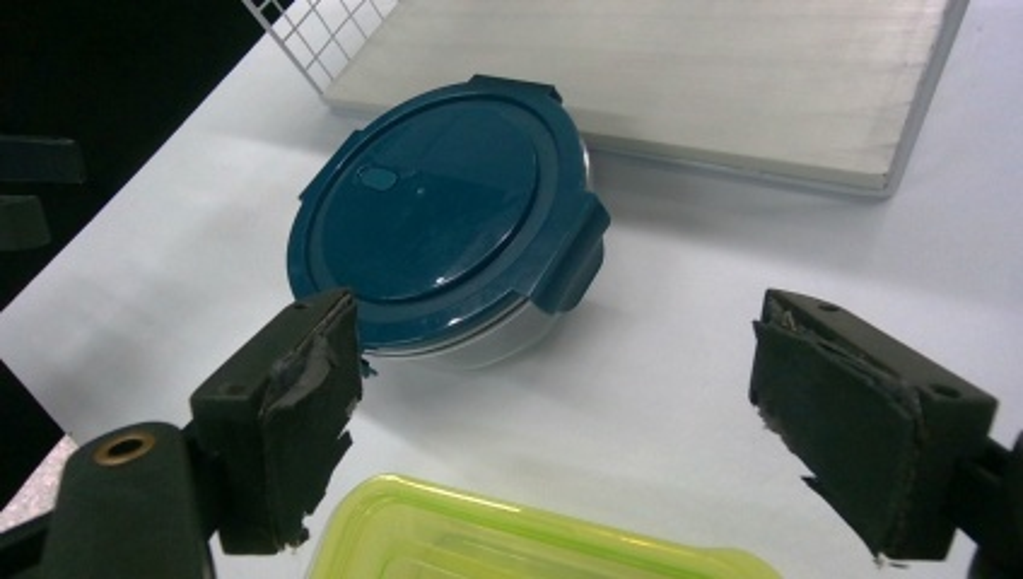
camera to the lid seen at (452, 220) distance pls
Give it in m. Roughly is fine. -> Depth: 0.22 meters.
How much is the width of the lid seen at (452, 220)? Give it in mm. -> Looks like 142 millimeters.
